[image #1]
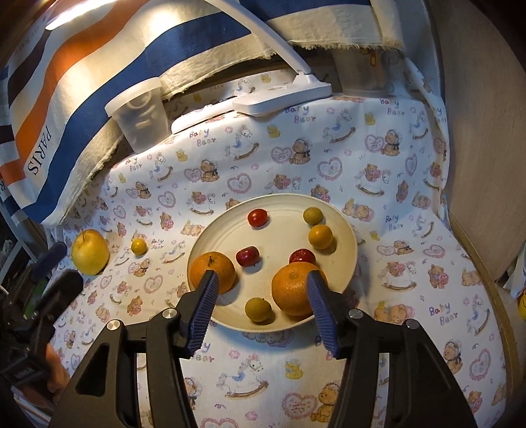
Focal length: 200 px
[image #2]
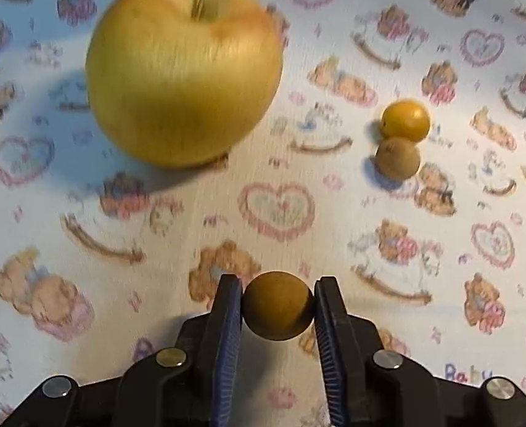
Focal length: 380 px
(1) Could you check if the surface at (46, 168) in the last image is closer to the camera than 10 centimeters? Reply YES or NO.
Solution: NO
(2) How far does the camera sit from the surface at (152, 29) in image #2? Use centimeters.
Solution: Approx. 12.2 centimeters
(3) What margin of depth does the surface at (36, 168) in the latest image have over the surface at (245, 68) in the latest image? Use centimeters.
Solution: Approx. 2.6 centimeters
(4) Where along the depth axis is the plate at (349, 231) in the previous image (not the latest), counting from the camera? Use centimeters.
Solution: Approx. 20.8 centimeters
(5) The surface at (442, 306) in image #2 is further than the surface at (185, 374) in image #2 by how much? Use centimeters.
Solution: Approx. 8.7 centimeters
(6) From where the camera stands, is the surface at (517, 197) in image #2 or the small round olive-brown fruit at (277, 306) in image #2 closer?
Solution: The small round olive-brown fruit at (277, 306) in image #2
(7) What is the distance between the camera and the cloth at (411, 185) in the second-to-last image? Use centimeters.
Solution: Approx. 23.9 centimeters
